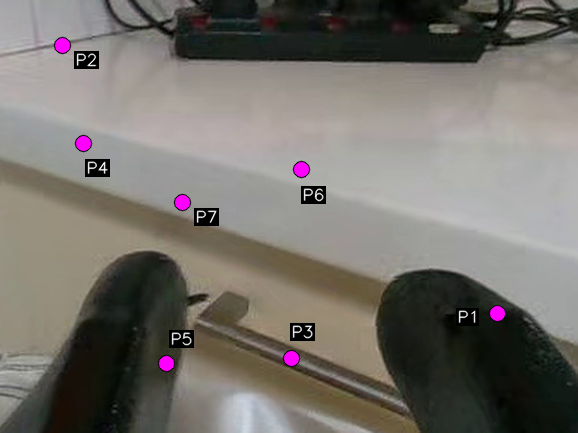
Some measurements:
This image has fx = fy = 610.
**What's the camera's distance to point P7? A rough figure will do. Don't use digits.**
Two hundred ninety-one millimetres

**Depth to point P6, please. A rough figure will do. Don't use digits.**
Two hundred seventy-five millimetres

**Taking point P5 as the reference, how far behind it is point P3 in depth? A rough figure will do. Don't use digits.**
Two hundred three millimetres

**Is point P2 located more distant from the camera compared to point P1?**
Yes

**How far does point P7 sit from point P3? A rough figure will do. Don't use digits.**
Ninety millimetres

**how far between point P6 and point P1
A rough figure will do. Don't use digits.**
One hundred ninety-seven millimetres

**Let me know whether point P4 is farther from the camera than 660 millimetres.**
No

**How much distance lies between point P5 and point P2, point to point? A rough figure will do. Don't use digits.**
Four hundred fifty-eight millimetres

